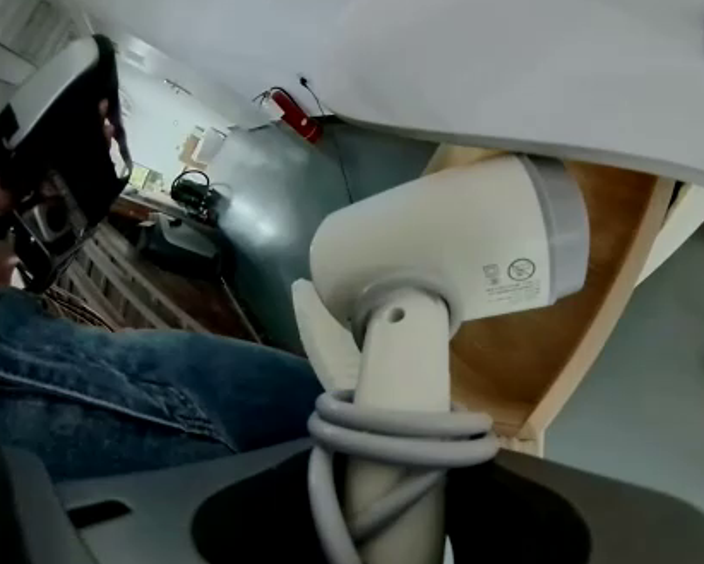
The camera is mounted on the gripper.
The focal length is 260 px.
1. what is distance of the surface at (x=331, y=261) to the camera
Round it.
11 cm, roughly.
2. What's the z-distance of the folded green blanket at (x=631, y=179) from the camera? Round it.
I can't find the folded green blanket in this picture.
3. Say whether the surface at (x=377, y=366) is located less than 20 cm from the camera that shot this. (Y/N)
Y.
